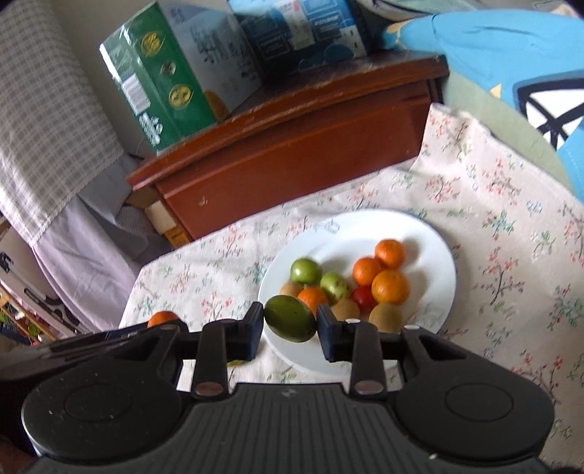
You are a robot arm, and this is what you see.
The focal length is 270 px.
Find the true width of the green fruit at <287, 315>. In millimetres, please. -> 29
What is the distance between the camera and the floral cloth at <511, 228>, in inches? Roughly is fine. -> 9
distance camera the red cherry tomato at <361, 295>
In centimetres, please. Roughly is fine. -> 24
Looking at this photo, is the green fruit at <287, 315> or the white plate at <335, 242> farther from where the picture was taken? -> white plate
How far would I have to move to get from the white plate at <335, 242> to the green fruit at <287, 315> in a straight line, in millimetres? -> 198
